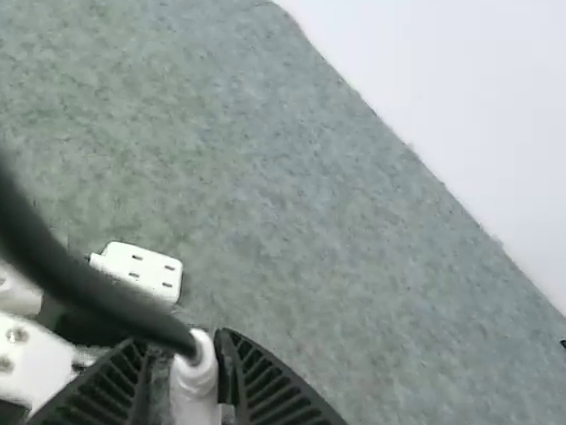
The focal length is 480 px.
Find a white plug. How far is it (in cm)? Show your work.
Pixel: (192, 402)
Opposite edges: (168, 390), (217, 392)
Apparent span = √((217 − 168)² + (392 − 390)²) = 49 px
True span ≈ 1.2 cm
Depth = focal length × true span / apparent span = 480 × 1.2 / 49 = 11.8 cm
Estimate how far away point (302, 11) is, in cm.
48.7
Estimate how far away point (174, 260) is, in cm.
30.8
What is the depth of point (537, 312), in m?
0.423
